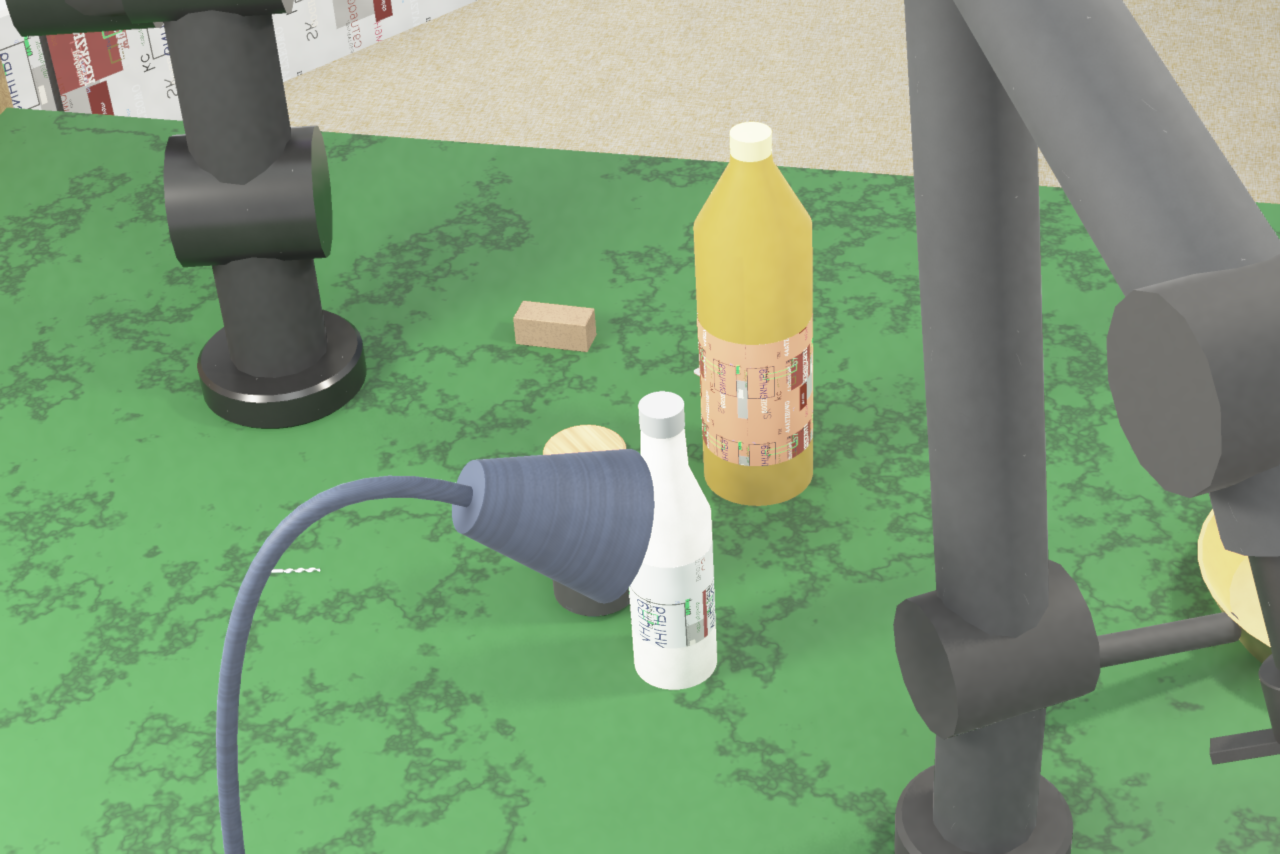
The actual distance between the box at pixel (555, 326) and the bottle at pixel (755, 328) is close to 0.32 metres.
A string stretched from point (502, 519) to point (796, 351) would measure 0.53 metres.
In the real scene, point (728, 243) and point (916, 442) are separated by 0.29 metres, point to point.
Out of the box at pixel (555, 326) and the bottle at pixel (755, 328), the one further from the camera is the box.
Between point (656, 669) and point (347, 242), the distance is 0.69 metres.
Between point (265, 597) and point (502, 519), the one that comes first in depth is point (502, 519).
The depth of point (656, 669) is 1.51 metres.
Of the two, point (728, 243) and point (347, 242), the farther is point (347, 242).
